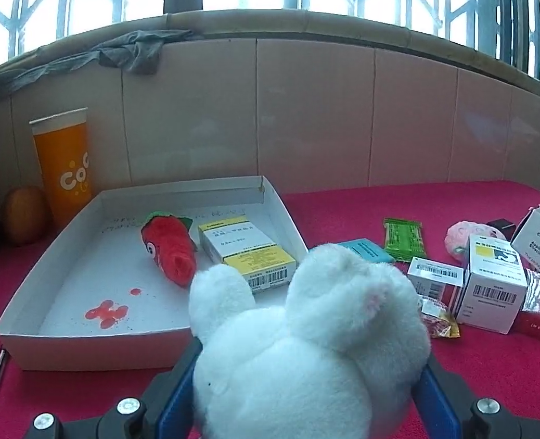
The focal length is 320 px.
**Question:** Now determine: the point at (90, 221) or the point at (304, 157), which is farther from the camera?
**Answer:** point at (304, 157)

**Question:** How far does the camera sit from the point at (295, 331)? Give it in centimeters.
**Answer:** 8.4

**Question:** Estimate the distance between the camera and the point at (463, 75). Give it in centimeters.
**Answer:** 50.8

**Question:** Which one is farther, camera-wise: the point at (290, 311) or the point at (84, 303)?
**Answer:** point at (84, 303)

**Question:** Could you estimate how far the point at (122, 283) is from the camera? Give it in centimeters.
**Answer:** 28.3

